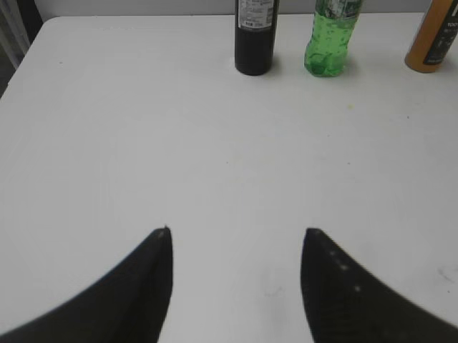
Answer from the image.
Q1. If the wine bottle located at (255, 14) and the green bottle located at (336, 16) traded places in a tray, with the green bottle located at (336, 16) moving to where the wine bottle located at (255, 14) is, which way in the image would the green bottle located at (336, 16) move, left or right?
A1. left

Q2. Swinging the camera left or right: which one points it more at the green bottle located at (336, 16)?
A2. right

